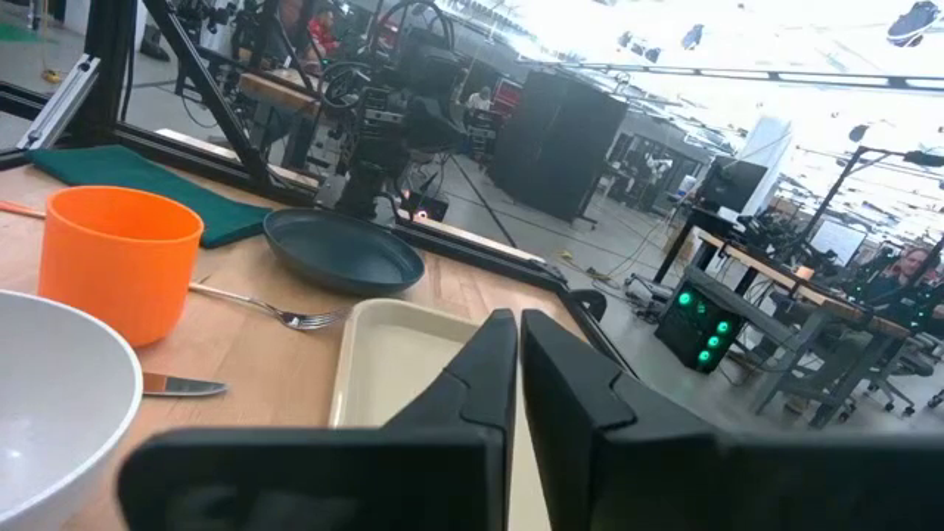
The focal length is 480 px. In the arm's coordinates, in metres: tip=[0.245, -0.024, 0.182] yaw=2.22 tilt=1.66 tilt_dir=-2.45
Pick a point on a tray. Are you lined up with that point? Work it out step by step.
Tray: pixel (404, 338)
Where the gripper would land, going straight down: below the picture
Error right in the picture ~ -0.016 m
Error up in the picture ~ 0.353 m
Picture right, in the arm's axes = (cos(yaw), sin(yaw)) = (cos(2.22), sin(2.22)) = (-0.605, 0.797)
Picture up, in the arm's axes = (-sin(yaw), cos(yaw)) = (-0.797, -0.605)
Move = error right * picture right + error up * picture up = -0.016 * (-0.605, 0.797) + 0.353 * (-0.797, -0.605) = (-0.272, -0.226) m
Target = tip + move = (0.245, -0.024) + (-0.272, -0.226) = (-0.027, -0.250) m
Distance to move = sqrt((-0.272)**2 + (-0.226)**2) = 0.354 m
Lined up (within 0.02 m)? 0.354 >= 0.02, so no
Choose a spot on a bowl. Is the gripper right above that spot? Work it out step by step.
Bowl: pixel (70, 369)
Where the gripper would land, going straight down: below the picture
Error right in the picture ~ -0.173 m
Error up in the picture ~ 0.115 m
Picture right, in the arm's axes = (cos(yaw), sin(yaw)) = (cos(2.22), sin(2.22)) = (-0.605, 0.797)
Picture up, in the arm's axes = (-sin(yaw), cos(yaw)) = (-0.797, -0.605)
Move = error right * picture right + error up * picture up = -0.173 * (-0.605, 0.797) + 0.115 * (-0.797, -0.605) = (0.013, -0.207) m
Target = tip + move = (0.245, -0.024) + (0.013, -0.207) = (0.258, -0.231) m
Distance to move = sqrt(0.013**2 + (-0.207)**2) = 0.207 m
Lined up (within 0.02 m)? 0.207 >= 0.02, so no
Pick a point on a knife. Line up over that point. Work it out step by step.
Knife: pixel (162, 385)
Where the gripper would land, going straight down: below the picture
Error right in the picture ~ -0.157 m
Error up in the picture ~ 0.180 m
Picture right, in the arm's axes = (cos(yaw), sin(yaw)) = (cos(2.22), sin(2.22)) = (-0.605, 0.797)
Picture up, in the arm's axes = (-sin(yaw), cos(yaw)) = (-0.797, -0.605)
Move = error right * picture right + error up * picture up = -0.157 * (-0.605, 0.797) + 0.180 * (-0.797, -0.605) = (-0.048, -0.234) m
Target = tip + move = (0.245, -0.024) + (-0.048, -0.234) = (0.197, -0.258) m
Distance to move = sqrt((-0.048)**2 + (-0.234)**2) = 0.239 m
Lined up before the move (within 0.02 m)? 0.239 >= 0.02, so no
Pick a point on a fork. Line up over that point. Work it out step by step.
Fork: pixel (300, 322)
Where the gripper would land, going straight down: below the picture
Error right in the picture ~ -0.112 m
Error up in the picture ~ 0.311 m
Picture right, in the arm's axes = (cos(yaw), sin(yaw)) = (cos(2.22), sin(2.22)) = (-0.605, 0.797)
Picture up, in the arm's axes = (-sin(yaw), cos(yaw)) = (-0.797, -0.605)
Move = error right * picture right + error up * picture up = -0.112 * (-0.605, 0.797) + 0.311 * (-0.797, -0.605) = (-0.180, -0.277) m
Target = tip + move = (0.245, -0.024) + (-0.180, -0.277) = (0.065, -0.301) m
Distance to move = sqrt((-0.180)**2 + (-0.277)**2) = 0.330 m
Lined up before the move (within 0.02 m)? 0.330 >= 0.02, so no
